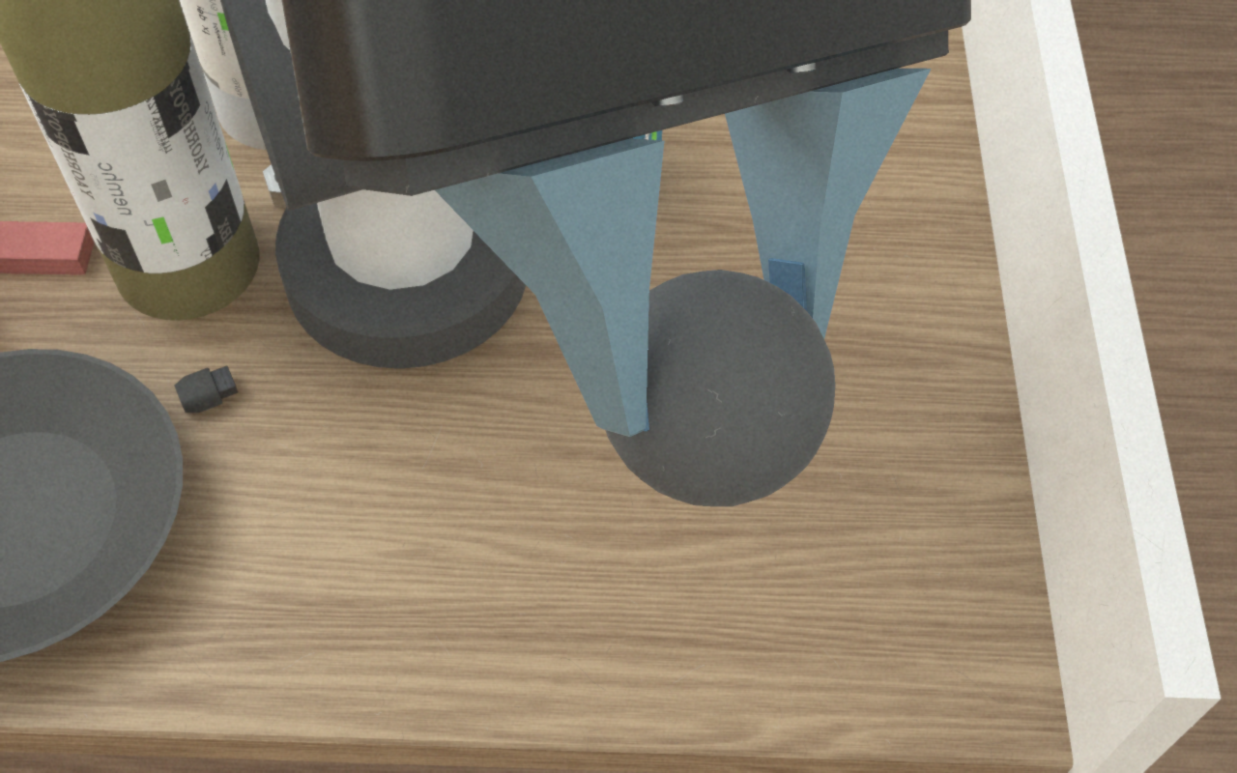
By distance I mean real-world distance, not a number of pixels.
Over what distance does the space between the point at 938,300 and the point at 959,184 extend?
0.274 ft

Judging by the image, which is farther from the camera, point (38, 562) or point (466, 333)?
point (466, 333)

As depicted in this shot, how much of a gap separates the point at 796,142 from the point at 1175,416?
1.670 m

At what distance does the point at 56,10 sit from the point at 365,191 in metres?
0.146

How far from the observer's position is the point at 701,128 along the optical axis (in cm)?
79.8

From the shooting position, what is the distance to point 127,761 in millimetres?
1521

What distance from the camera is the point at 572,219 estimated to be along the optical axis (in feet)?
0.689

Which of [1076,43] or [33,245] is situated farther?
[33,245]

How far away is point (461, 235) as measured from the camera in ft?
2.257

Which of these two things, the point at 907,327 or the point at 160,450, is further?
the point at 907,327

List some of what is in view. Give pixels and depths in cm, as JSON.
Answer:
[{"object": "plug", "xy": [205, 388], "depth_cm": 68.3}]

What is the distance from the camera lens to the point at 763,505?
2.183ft

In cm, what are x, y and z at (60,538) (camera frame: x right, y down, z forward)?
(-25.9, 7.1, 64.7)

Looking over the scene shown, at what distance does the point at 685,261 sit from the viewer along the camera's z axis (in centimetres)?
74.5

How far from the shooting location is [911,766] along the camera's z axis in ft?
1.988

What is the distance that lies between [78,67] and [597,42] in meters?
0.434

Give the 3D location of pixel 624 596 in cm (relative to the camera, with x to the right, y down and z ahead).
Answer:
(0.3, 9.6, 63.9)

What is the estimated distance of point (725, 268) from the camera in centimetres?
74.3
